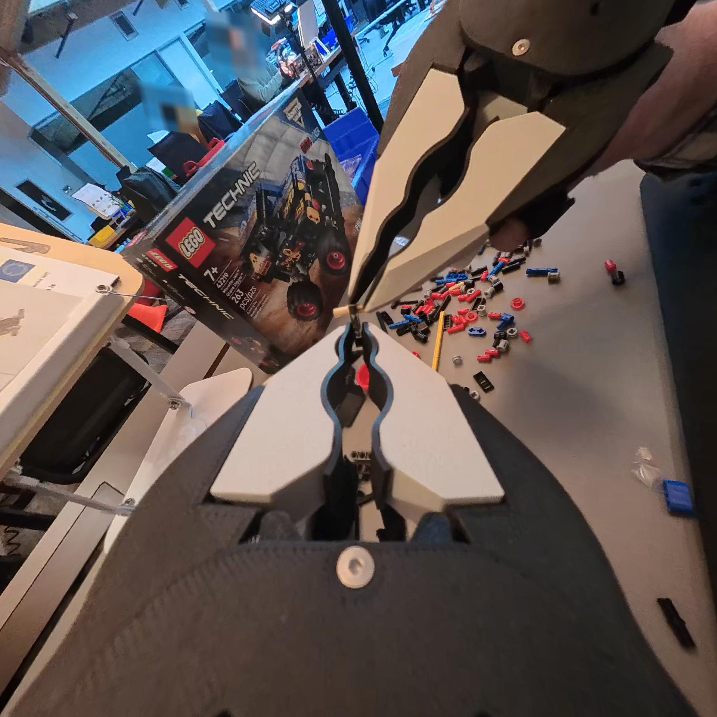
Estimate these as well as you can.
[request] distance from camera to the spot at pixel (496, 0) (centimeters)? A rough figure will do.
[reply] 11 centimeters
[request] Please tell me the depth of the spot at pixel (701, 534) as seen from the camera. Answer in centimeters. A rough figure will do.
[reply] 14 centimeters
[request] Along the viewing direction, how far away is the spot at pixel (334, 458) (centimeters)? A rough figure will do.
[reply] 7 centimeters
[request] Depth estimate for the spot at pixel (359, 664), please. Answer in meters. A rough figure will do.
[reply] 0.04 meters
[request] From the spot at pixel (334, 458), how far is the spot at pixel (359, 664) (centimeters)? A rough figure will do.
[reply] 4 centimeters
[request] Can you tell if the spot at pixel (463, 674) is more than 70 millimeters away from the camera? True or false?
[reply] false
